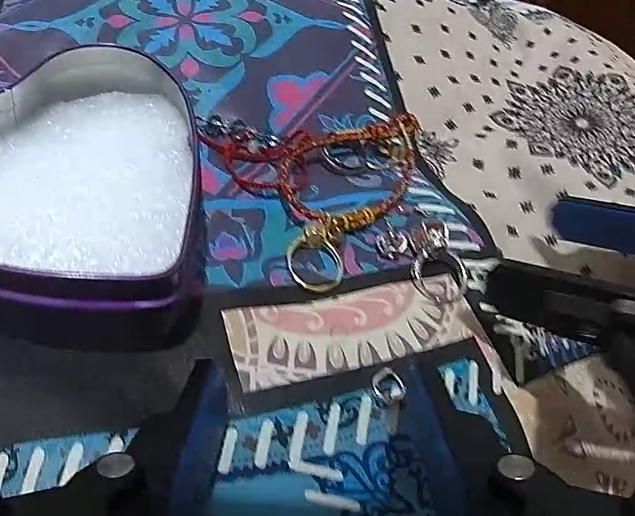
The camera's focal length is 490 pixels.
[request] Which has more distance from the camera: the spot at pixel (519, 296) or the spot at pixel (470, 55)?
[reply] The spot at pixel (470, 55) is more distant.
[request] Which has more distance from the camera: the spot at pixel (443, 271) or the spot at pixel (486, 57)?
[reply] The spot at pixel (486, 57) is more distant.
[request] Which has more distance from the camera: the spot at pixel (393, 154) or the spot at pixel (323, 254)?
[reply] The spot at pixel (393, 154) is more distant.
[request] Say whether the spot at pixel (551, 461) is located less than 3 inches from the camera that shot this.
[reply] Nope
